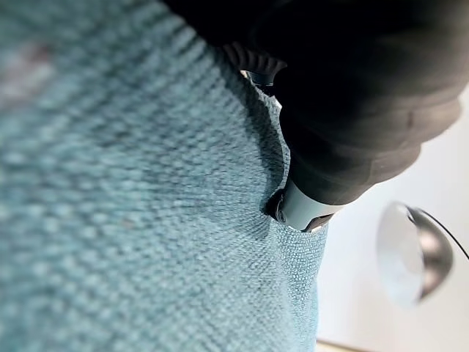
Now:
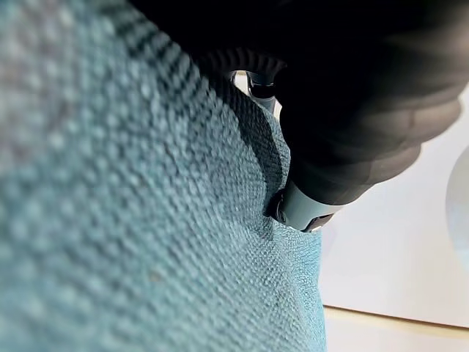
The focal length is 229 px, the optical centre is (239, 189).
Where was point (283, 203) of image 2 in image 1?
on the gripper
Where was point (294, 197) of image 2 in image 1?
on the gripper
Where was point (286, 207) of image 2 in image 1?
on the gripper
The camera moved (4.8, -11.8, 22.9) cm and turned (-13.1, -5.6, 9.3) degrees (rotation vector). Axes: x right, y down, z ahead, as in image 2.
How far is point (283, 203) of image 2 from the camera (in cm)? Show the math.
Match in image 1: it moves with the camera, so can't triangulate
Estimated depth ≈ 9.6 cm
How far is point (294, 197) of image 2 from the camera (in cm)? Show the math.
Match in image 1: it moves with the camera, so can't triangulate
Estimated depth ≈ 8.7 cm
